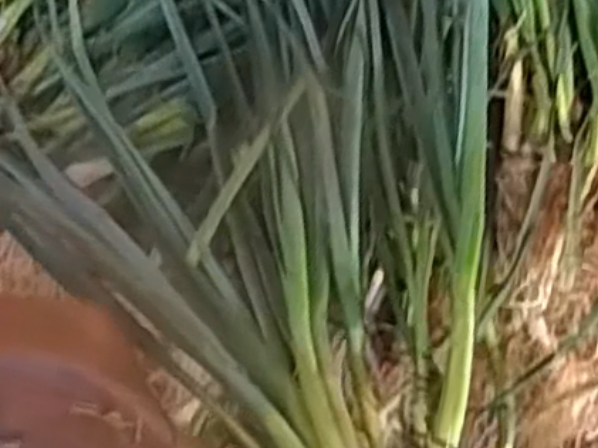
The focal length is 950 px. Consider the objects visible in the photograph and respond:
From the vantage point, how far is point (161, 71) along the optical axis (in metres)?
0.777

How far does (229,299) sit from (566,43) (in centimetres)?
31.3

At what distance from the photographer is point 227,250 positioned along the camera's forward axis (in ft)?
2.115

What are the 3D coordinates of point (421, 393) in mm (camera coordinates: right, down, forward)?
(74, 101, 587)

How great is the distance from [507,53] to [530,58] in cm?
1.7

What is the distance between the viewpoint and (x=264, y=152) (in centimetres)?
67.7

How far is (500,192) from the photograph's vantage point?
65.6cm

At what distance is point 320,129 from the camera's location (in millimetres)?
666

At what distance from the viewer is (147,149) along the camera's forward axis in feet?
2.486

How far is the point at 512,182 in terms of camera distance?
658 mm

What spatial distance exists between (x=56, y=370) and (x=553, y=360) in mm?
348

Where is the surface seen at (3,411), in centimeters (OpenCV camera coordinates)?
(-13.3, 8.4, 45.5)

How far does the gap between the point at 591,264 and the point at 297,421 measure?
0.772 feet

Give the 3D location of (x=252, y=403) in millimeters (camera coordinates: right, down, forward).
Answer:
(-26, 100, 557)

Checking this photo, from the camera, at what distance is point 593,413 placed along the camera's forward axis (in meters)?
0.673

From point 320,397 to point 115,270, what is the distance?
0.538 feet

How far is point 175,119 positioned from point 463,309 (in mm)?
303

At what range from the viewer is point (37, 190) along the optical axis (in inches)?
27.87
